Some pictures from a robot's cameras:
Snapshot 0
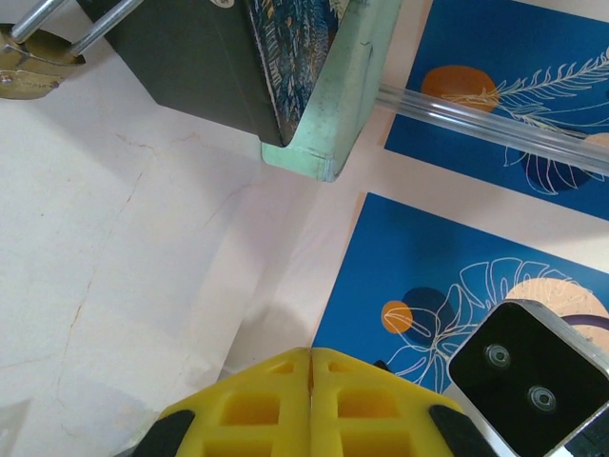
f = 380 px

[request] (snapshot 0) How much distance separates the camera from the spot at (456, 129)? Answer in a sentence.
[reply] Seen from the camera, the spot at (456, 129) lies at a depth of 84.2 centimetres.
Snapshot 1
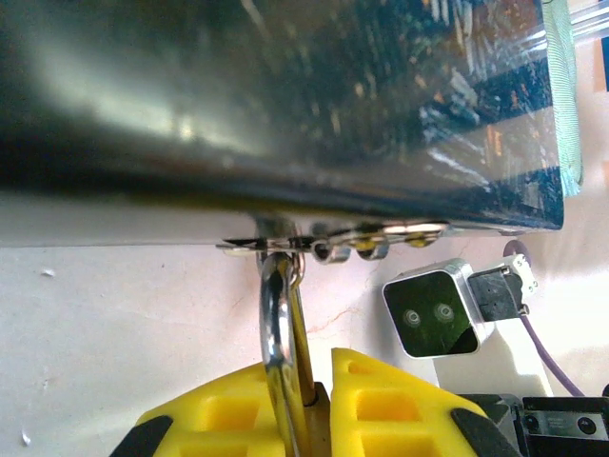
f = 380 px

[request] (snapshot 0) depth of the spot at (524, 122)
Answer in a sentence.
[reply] The camera is separated from the spot at (524, 122) by 79.9 centimetres.
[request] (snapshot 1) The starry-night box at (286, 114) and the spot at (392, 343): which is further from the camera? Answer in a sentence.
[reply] As for the starry-night box at (286, 114) and the spot at (392, 343), the farther away is the spot at (392, 343).
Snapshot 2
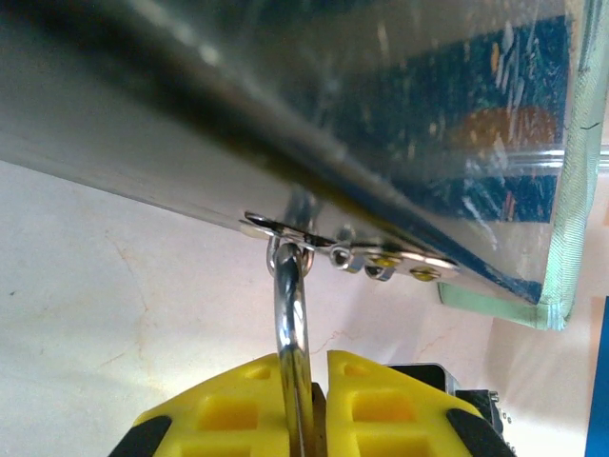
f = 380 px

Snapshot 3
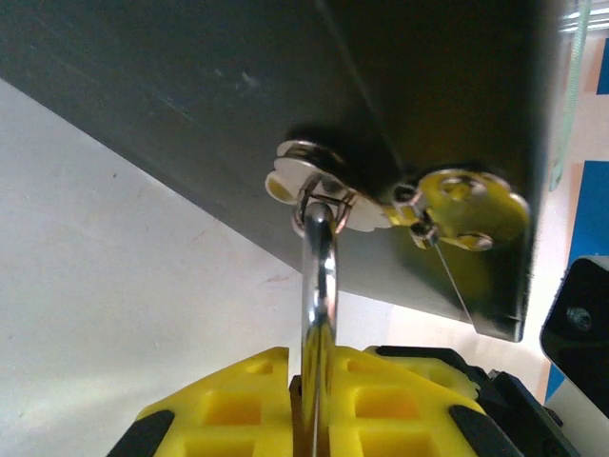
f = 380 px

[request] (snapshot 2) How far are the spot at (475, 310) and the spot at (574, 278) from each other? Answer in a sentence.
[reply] The actual distance between the spot at (475, 310) and the spot at (574, 278) is close to 7.6 centimetres.
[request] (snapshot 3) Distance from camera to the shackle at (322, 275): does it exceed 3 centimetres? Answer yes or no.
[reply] yes
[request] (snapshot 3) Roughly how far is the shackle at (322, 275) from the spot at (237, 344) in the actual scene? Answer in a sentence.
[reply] Taking depth into account, the shackle at (322, 275) and the spot at (237, 344) are 8.2 centimetres apart.
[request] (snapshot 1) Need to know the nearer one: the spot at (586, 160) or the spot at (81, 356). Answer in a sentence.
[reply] Of the spot at (586, 160) and the spot at (81, 356), the lower depth value goes to the spot at (81, 356).
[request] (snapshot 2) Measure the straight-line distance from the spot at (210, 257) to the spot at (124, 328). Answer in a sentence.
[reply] distance from the spot at (210, 257) to the spot at (124, 328) is roughly 3.3 centimetres
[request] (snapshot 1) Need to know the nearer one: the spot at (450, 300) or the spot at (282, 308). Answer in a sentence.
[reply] Depth-wise, of the spot at (450, 300) and the spot at (282, 308), the nearer is the spot at (282, 308).
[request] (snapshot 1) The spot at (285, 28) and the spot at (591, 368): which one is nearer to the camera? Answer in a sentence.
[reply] Looking at the spot at (285, 28) and the spot at (591, 368), what sits nearer the lens is the spot at (285, 28).
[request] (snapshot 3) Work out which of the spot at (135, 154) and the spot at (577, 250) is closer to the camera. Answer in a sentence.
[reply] Between the spot at (135, 154) and the spot at (577, 250), the one that comes first in depth is the spot at (135, 154).
